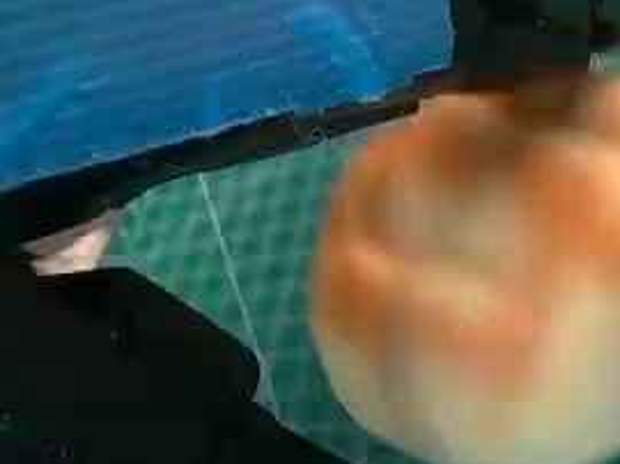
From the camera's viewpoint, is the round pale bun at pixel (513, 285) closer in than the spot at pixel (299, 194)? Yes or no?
yes
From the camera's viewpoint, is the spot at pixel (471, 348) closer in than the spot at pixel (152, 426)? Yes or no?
no
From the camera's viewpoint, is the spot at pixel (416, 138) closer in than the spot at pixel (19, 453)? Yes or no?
no
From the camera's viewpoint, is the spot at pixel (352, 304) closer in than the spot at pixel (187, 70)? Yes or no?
no
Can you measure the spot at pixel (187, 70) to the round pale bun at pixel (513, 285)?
0.08 m
